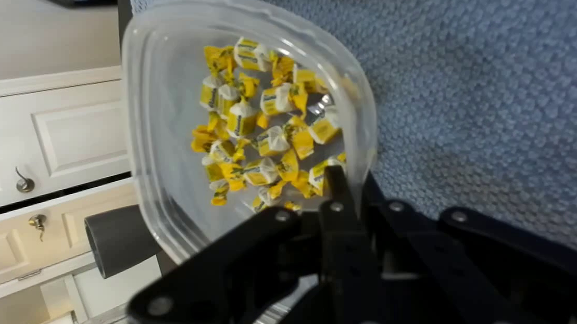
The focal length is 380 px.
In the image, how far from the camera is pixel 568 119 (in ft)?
0.42

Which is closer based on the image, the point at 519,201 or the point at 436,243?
the point at 436,243

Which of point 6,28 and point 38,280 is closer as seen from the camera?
point 6,28

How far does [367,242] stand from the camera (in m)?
0.10

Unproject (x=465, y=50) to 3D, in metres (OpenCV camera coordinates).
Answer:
(0.068, -0.043, 0.149)

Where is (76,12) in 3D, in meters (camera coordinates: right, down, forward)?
(-0.969, -0.687, 1.724)

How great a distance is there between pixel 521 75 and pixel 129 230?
0.50 metres

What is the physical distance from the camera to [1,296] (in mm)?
1861

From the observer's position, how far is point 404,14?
0.544ft

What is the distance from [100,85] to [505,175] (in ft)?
6.12

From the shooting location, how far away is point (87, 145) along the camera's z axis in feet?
5.79

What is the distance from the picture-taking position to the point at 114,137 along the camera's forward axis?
183.4 centimetres

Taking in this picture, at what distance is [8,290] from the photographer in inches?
73.72

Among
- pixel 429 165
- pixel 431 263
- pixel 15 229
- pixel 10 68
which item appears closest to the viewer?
pixel 431 263

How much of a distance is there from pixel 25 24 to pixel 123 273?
1.31 metres

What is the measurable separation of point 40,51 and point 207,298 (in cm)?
192.4

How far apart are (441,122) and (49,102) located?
1829 mm

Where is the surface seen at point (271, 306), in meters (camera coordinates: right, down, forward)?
(-0.005, 0.044, 0.115)

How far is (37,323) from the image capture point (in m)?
2.05

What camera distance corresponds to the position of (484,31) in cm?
14.2

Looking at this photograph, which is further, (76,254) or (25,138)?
(76,254)

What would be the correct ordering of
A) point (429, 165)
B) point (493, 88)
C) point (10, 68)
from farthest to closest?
point (10, 68) → point (429, 165) → point (493, 88)

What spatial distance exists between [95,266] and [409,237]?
234.7 centimetres
